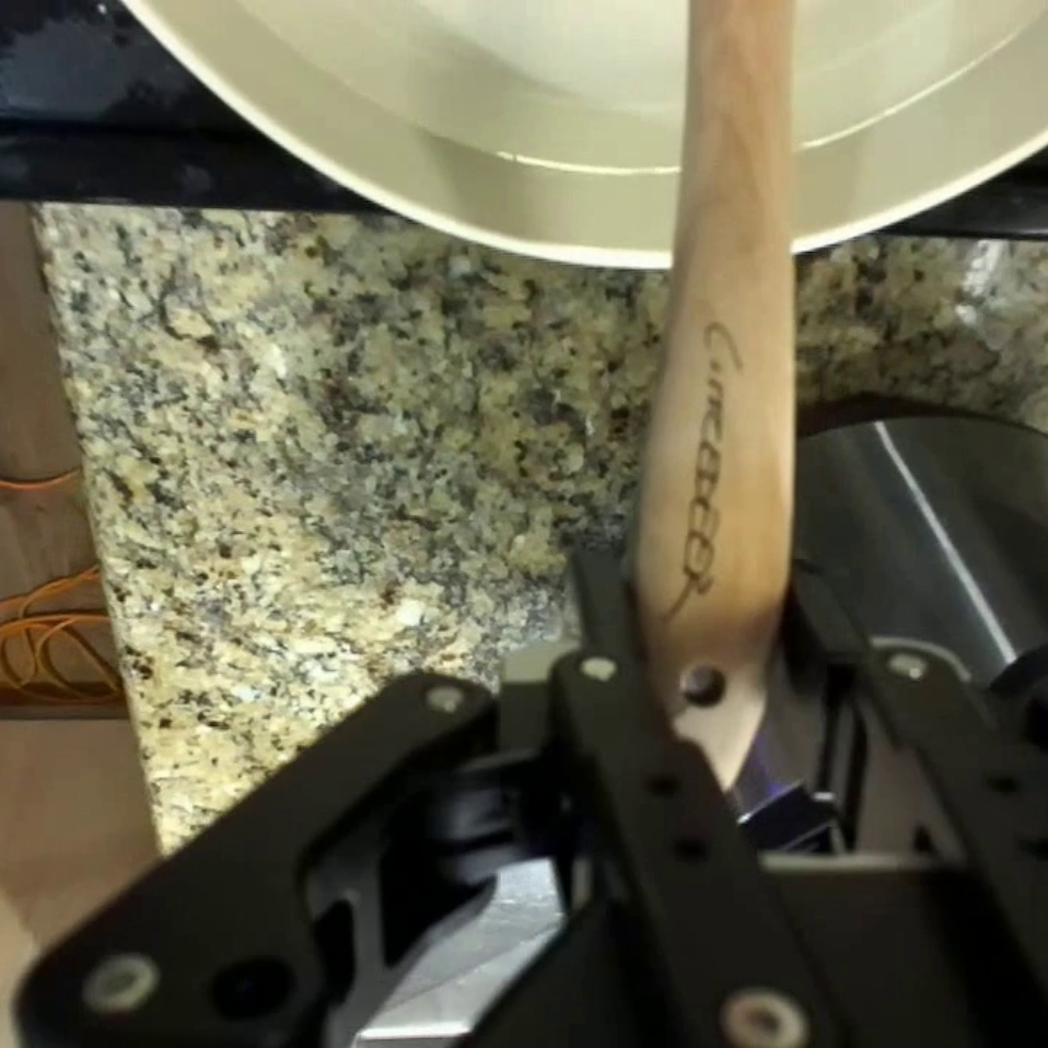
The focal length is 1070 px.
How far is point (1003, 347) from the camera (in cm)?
42.3
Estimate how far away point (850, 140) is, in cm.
26.8
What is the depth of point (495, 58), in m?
0.269
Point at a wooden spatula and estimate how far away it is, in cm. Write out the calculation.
Location: (716, 460)
Endpoints: (660, 383), (794, 395)
Span in pixels = sqrt((794 - 660)^2 + (395 - 383)^2) = 135 px
Physical span ≈ 2.0 cm
Depth = focal length * physical span / span in pixels = 1070 * 2.0 / 135 = 15.9 cm
